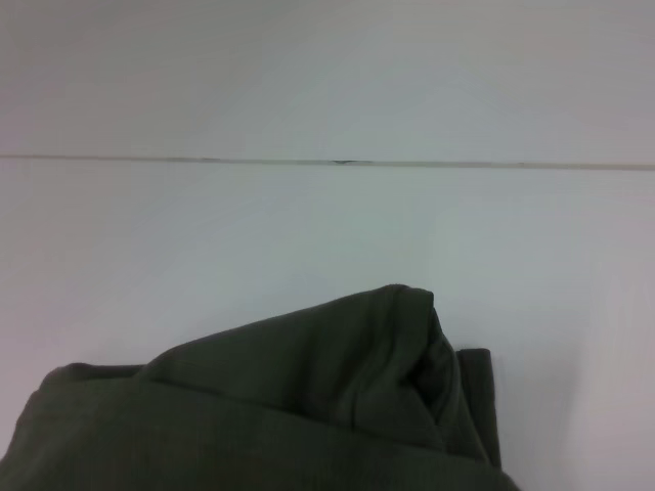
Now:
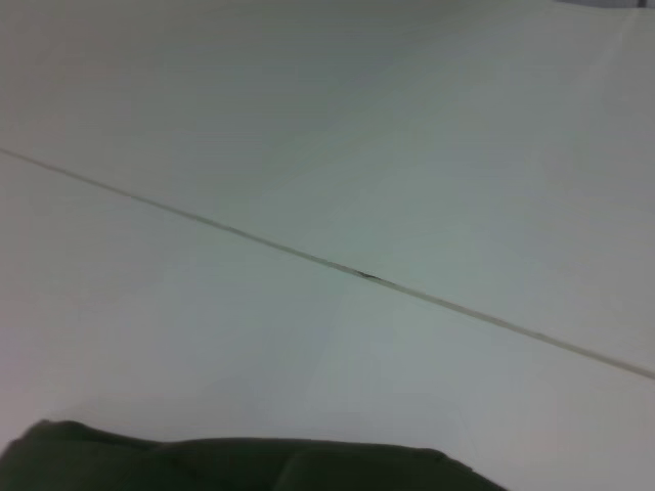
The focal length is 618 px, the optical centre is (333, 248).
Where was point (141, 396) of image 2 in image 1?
[143, 333]
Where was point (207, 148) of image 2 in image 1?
[153, 95]
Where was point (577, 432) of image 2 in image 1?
[558, 244]
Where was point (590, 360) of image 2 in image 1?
[560, 176]
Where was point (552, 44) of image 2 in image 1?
out of view
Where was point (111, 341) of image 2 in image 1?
[104, 294]
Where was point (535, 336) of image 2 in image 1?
[503, 170]
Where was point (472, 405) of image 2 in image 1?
[452, 251]
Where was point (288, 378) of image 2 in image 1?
[275, 279]
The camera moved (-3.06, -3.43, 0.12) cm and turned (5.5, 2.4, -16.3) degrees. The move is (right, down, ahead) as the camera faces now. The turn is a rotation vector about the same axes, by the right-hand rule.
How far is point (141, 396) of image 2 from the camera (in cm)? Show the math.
Same point in image 1: (143, 333)
Lens distortion: small
With the camera's turn undone = (143, 333) rotated by (-5.5, -2.4, 16.3) degrees = (86, 333)
Shift in y = 333 - 396 = -63 px
Pixels from centre = 333 - 248 = 85 px
Depth = (focal length * move down - pixels from centre * move ahead) / shift = (618 * (-3.43) - 85 * 0.12) / (-63) = (-2119.74 - 10.2) / (-63) = -2129.94 / (-63) = 33.8 cm
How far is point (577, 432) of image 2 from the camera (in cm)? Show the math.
Same point in image 1: (558, 244)
Lens distortion: small
With the camera's turn undone = (558, 244) rotated by (-5.5, -2.4, 16.3) degrees = (515, 362)
Shift in y = 362 - 432 = -70 px
Pixels from centre = 362 - 248 = 114 px
Depth = (focal length * move down - pixels from centre * move ahead) / shift = (618 * (-3.43) - 114 * 0.12) / (-70) = (-2119.74 - 13.68) / (-70) = -2133.42 / (-70) = 30.5 cm
